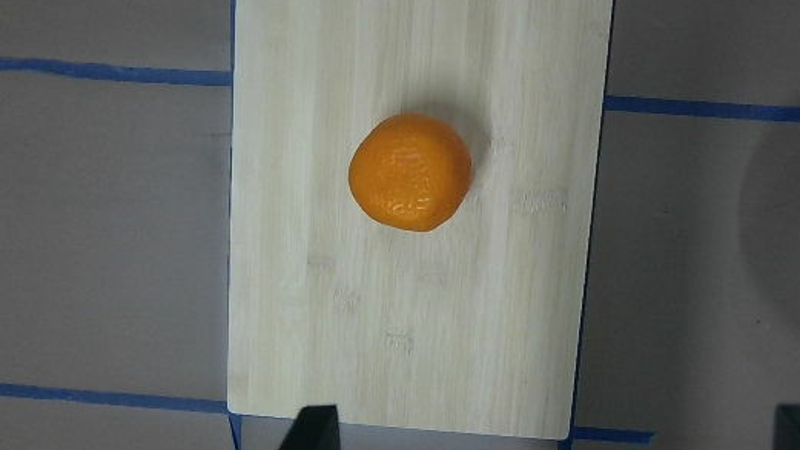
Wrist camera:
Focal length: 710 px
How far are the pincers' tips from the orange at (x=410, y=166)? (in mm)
257 millimetres
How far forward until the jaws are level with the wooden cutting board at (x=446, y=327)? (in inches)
12.6 inches
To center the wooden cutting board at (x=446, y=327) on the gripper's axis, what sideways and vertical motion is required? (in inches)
1.9 inches to the left, 3.5 inches down
